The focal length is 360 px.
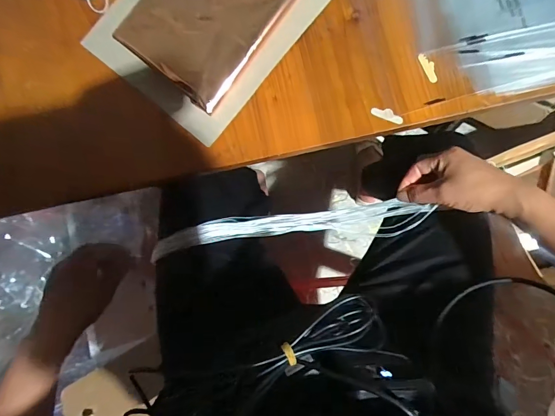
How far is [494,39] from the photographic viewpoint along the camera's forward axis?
289 mm

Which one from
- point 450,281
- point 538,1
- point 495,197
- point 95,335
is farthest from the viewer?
point 95,335

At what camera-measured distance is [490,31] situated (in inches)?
11.40

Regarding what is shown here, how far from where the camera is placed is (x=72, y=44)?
0.343 m

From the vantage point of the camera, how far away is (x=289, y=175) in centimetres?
99.1

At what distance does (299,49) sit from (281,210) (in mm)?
705

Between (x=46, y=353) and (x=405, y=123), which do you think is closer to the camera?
(x=405, y=123)

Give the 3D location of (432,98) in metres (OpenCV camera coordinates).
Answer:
(0.132, -0.093, 0.298)

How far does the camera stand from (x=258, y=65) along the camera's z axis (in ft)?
1.041

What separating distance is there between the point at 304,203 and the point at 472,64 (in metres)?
0.736

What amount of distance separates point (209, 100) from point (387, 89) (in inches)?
6.04

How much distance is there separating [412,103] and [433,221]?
0.208 meters

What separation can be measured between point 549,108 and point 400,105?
72.4 centimetres

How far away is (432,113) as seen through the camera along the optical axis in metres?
0.298

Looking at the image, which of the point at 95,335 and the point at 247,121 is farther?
the point at 95,335

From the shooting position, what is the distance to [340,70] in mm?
312

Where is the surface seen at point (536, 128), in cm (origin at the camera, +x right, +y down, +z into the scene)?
(62.1, -19.1, 82.4)

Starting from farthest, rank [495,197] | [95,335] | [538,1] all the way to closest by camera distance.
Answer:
[95,335]
[495,197]
[538,1]

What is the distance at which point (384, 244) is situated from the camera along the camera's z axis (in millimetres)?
482

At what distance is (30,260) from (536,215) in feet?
3.285

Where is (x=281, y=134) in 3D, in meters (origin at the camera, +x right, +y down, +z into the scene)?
(0.004, -0.063, 0.314)

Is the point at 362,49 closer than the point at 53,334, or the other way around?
the point at 362,49

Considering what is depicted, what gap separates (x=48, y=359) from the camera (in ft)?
1.203
